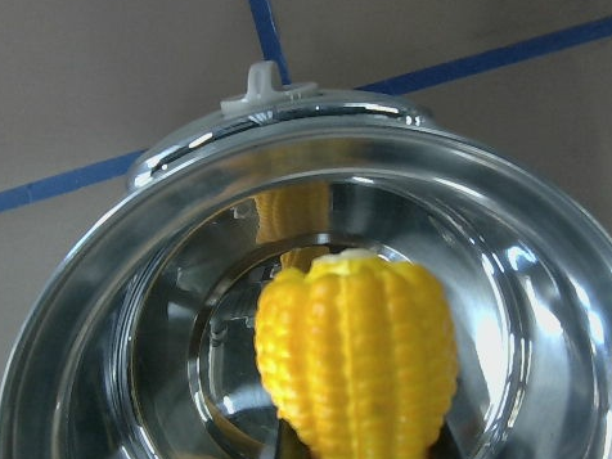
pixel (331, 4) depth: 30.8 cm
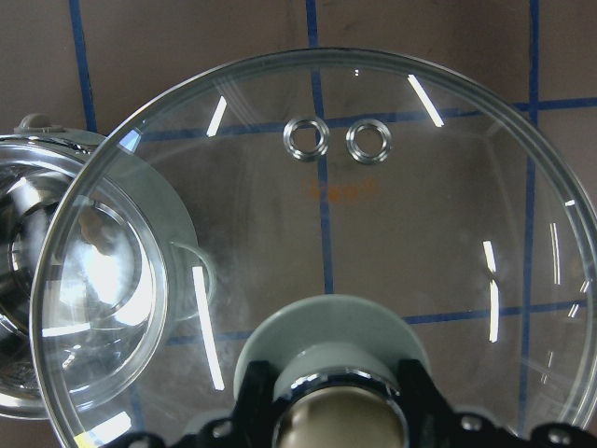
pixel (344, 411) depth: 12.0 cm
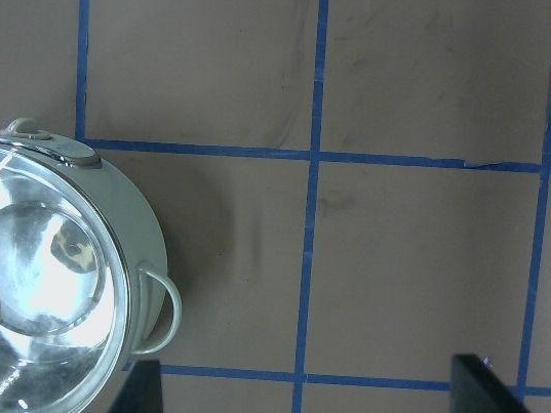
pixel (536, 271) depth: 49.7 cm
